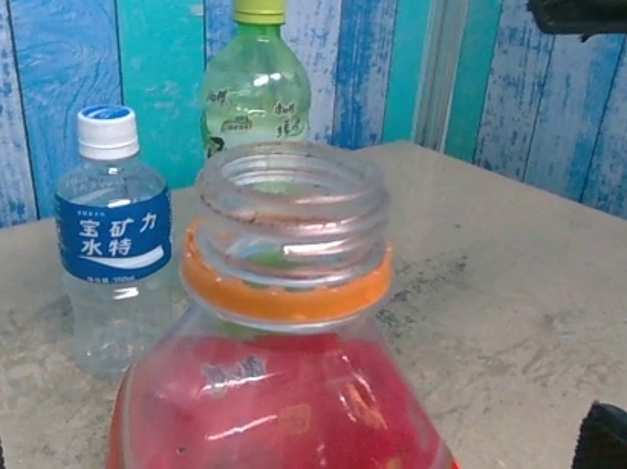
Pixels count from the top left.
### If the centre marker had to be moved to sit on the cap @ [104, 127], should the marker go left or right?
left

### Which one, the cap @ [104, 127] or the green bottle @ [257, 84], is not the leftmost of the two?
the green bottle

